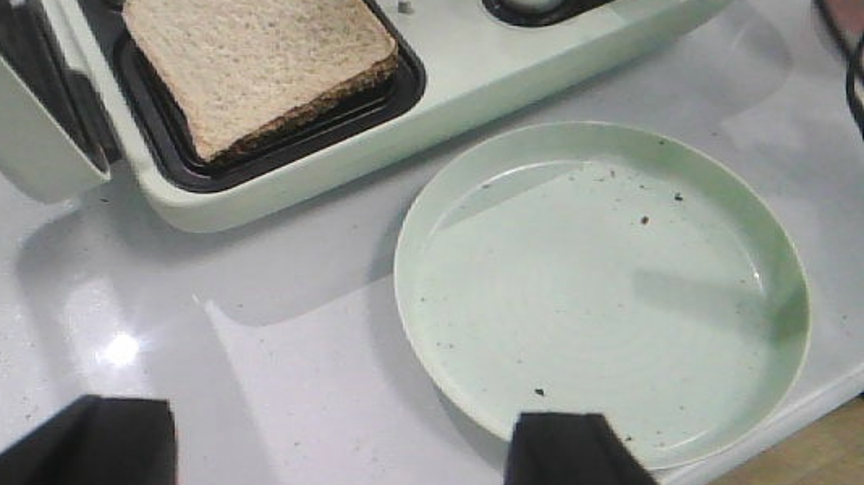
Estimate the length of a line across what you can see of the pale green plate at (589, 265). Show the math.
True size ≈ 18.3 cm
Edges: (396, 250), (808, 330)
Size in the image = sqrt((808 - 396)^2 + (330 - 250)^2) = 420 px
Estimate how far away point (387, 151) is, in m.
0.383
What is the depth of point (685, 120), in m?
0.430
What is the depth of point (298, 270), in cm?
40.0
